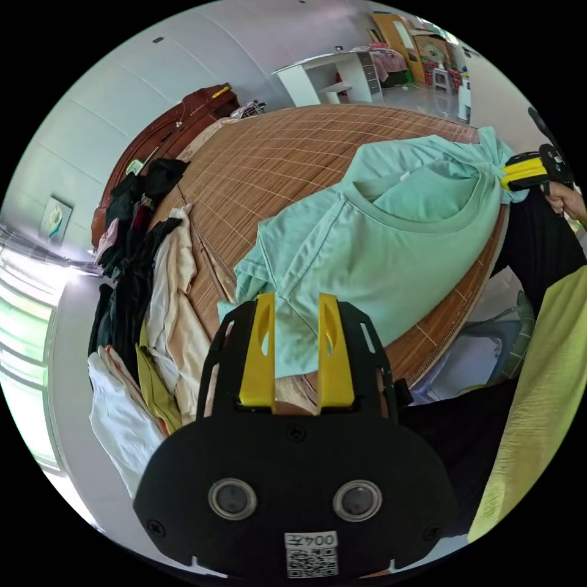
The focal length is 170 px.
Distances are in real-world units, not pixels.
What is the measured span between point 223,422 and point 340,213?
0.758ft

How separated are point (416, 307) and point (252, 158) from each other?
0.638 m

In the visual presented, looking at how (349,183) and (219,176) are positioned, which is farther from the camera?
(219,176)

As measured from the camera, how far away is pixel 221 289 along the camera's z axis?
0.330 m

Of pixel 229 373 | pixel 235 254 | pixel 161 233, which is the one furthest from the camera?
pixel 161 233

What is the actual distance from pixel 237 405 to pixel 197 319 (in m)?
0.337

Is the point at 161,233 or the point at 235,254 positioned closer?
the point at 235,254

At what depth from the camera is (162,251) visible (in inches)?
16.80

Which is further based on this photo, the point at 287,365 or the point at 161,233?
the point at 161,233

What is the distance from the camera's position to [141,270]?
380 millimetres

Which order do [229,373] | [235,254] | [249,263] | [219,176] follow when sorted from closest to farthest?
1. [229,373]
2. [249,263]
3. [235,254]
4. [219,176]

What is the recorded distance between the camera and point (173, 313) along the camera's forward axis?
35.0 cm

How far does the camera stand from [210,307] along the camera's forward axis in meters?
0.331

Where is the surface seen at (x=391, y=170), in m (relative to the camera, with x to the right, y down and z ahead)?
(0.140, -0.189, 0.189)

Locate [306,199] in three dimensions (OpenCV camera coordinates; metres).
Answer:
(0.018, -0.174, 0.273)

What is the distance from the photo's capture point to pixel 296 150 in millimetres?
371

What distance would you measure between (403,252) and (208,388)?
0.224 meters

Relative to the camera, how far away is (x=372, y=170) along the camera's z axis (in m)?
0.195

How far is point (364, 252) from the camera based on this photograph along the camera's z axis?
0.194 m

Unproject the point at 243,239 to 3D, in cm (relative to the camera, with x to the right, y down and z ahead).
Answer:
(-11.0, -12.5, 34.2)

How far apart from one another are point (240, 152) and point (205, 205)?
0.982 feet

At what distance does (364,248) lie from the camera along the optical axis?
0.634 ft
